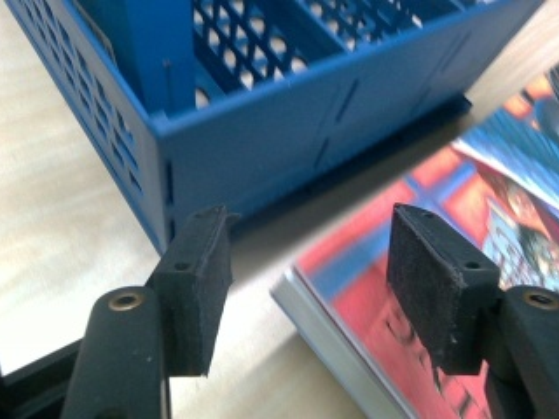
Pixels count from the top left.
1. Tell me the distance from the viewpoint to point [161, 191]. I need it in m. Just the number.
0.123
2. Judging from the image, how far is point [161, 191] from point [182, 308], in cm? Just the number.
6.2
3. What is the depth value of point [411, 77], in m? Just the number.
0.186
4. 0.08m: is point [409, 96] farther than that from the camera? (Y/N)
Y
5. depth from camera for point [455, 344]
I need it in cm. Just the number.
7.2
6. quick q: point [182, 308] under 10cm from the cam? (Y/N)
Y
